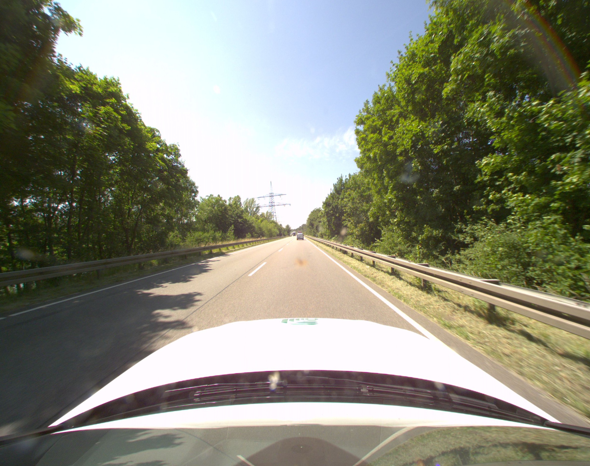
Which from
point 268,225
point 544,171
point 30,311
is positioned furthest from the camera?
point 268,225

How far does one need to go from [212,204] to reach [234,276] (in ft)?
125

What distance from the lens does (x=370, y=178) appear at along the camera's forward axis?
16.1m

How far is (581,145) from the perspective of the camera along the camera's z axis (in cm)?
495

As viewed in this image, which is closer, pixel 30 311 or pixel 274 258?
pixel 30 311

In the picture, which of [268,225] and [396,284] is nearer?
[396,284]

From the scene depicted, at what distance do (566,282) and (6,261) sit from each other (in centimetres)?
1581

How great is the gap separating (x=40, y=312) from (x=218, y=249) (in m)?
15.1

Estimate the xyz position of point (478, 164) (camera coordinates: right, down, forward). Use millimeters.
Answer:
(6050, -2232, 7425)

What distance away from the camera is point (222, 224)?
46172mm

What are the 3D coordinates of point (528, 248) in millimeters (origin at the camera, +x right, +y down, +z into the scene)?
(6155, 397, 5935)

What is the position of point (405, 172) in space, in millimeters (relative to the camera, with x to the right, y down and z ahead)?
(5309, -2870, 10815)

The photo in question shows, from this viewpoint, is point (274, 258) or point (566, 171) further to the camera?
point (274, 258)

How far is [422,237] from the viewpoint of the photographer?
10.4 metres

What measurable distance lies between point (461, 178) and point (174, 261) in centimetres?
1515

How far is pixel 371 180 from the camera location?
57.9 ft

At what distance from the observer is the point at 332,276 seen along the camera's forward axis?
7.95 m

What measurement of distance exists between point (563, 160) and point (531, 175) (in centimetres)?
90

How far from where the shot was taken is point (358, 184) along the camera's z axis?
81.0 feet

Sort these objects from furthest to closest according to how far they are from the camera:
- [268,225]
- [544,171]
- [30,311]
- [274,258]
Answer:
[268,225]
[274,258]
[544,171]
[30,311]

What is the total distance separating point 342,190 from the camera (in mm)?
38194

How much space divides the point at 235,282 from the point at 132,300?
8.64 ft

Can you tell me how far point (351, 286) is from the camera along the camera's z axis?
21.3 feet
